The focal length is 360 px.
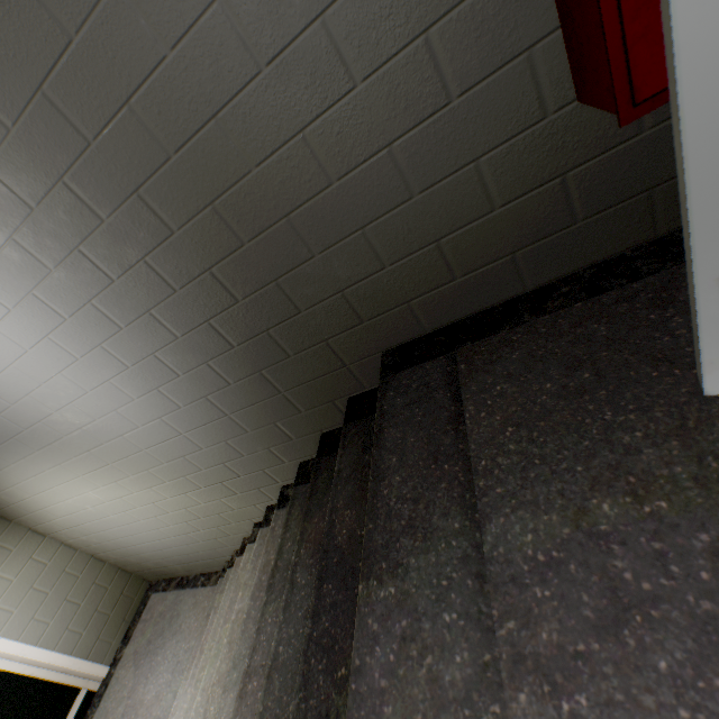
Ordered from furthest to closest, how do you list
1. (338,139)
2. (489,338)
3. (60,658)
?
(60,658)
(489,338)
(338,139)

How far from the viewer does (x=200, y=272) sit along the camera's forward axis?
141cm

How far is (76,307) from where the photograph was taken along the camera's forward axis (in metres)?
1.60

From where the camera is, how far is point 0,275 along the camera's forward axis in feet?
5.03

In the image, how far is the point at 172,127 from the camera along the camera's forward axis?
1091 millimetres

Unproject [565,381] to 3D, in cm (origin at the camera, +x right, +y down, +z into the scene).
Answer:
(56, 6, 97)

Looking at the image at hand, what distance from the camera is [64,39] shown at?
980 mm

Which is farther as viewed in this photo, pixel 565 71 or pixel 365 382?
pixel 365 382

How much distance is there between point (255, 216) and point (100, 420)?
1742mm

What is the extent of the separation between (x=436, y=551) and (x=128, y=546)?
391 cm

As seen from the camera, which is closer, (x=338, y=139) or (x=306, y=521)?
(x=338, y=139)

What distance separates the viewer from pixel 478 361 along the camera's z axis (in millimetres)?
1209

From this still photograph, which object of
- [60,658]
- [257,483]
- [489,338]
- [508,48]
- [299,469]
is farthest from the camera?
[60,658]

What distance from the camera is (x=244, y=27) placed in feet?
3.03

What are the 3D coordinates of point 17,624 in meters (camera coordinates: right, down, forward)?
(-3.07, 2.37, 3.22)

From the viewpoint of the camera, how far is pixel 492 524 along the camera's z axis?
82cm

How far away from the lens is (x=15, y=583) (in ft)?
10.8

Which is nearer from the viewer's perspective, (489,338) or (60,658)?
(489,338)

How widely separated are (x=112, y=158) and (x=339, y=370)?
112cm

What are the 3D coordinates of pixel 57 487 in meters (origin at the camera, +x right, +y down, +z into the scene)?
(-2.38, 1.01, 2.84)

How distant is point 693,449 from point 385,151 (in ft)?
3.45

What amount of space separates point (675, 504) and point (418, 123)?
1.08 m

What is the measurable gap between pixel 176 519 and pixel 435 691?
2948 millimetres
